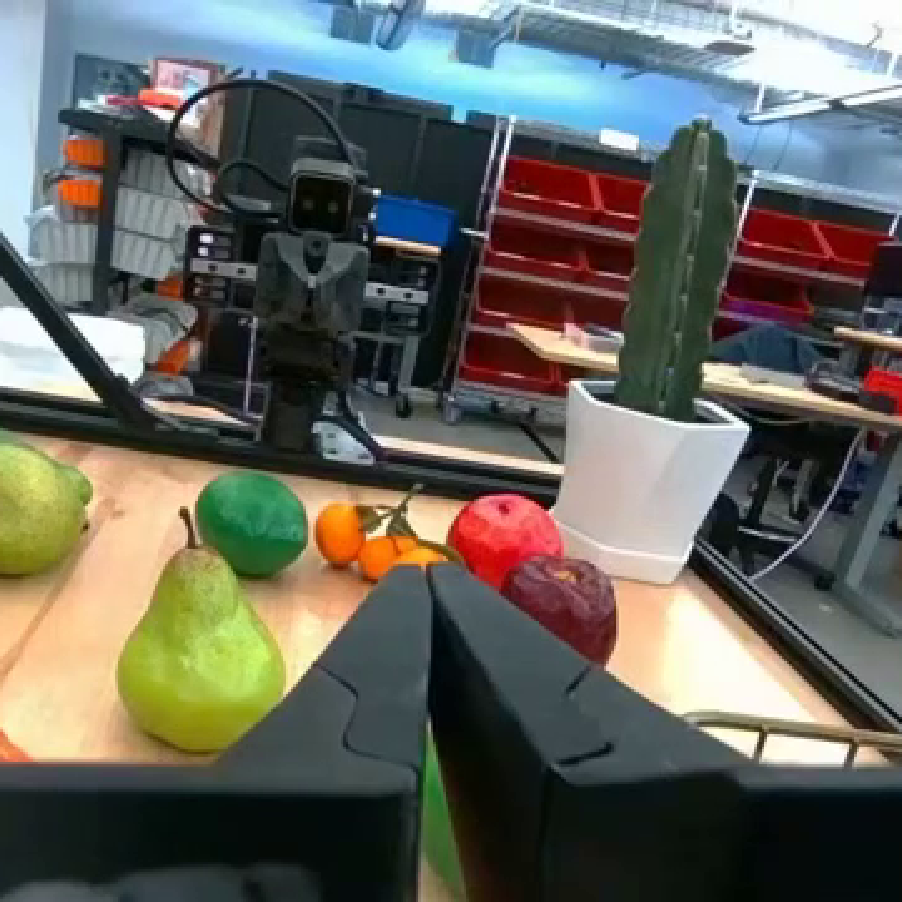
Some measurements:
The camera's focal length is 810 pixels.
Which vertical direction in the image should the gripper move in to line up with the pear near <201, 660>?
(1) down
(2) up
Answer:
(1) down
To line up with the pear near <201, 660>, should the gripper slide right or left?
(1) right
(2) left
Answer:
(2) left
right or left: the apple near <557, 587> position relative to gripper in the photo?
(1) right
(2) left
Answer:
(1) right
